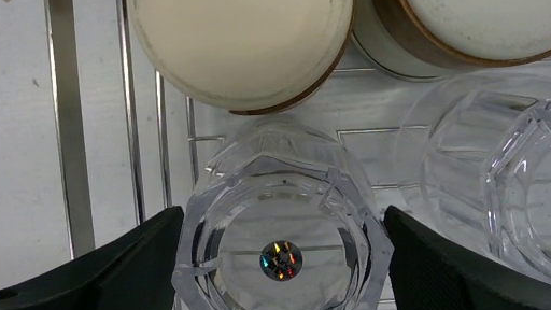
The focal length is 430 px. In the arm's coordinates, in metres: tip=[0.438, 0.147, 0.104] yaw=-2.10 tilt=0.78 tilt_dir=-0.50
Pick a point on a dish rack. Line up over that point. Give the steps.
Dish rack: at (361, 103)
Spot straight below the gripper: (281, 209)
Gap right in the image: about 0.040 m
Gap up in the image: about 0.040 m
Image right, in the arm's axes = (cos(yaw), sin(yaw)) = (cos(-2.10), sin(-2.10)) = (-0.505, -0.863)
Image up, in the arm's axes = (-sin(yaw), cos(yaw)) = (0.863, -0.505)
Move = gap right * image right + gap up * image up = 0.040 * (-0.505, -0.863) + 0.040 * (0.863, -0.505) = (0.014, -0.055) m
New position = tip + move = (0.438, 0.147) + (0.014, -0.055) = (0.452, 0.092) m
Distance to move = sqrt(0.014^2 + (-0.055)^2) = 0.057 m
Lined up to begin with (within 0.02 m)? 0.057 >= 0.02, so no
